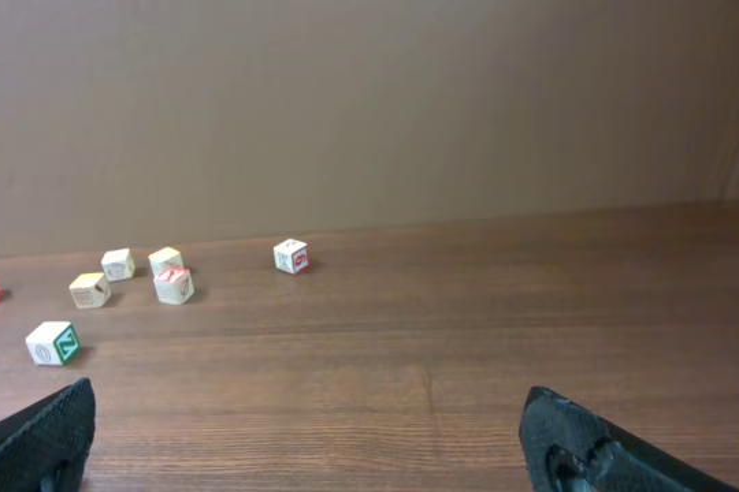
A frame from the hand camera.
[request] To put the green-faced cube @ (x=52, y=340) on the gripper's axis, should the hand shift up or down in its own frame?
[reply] down
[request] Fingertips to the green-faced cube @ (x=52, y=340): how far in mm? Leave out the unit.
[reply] 395
